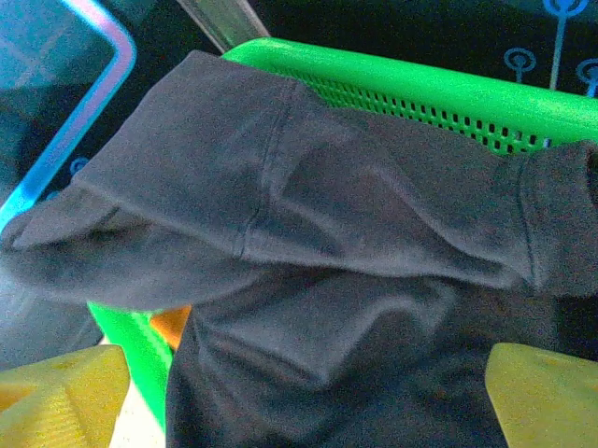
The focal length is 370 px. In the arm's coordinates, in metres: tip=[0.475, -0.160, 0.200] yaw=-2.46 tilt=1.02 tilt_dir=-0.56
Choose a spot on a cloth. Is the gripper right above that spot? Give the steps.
Cloth: at (353, 252)
Spot straight below the gripper: (393, 384)
Gap right in the image ≈ -0.001 m
Gap up in the image ≈ 0.047 m
Image right, in the arm's axes = (cos(yaw), sin(yaw)) = (cos(-2.46), sin(-2.46)) = (-0.777, -0.630)
Image up, in the arm's axes = (-sin(yaw), cos(yaw)) = (0.630, -0.777)
Move = gap right · image right + gap up · image up = -0.001 · (-0.777, -0.630) + 0.047 · (0.630, -0.777) = (0.030, -0.036) m
New position = tip + move = (0.475, -0.160) + (0.030, -0.036) = (0.505, -0.196) m
Distance to move = √(0.030² + (-0.036)²) = 0.047 m
Lined up (within 0.02 m)? 0.047 ≥ 0.02, so no
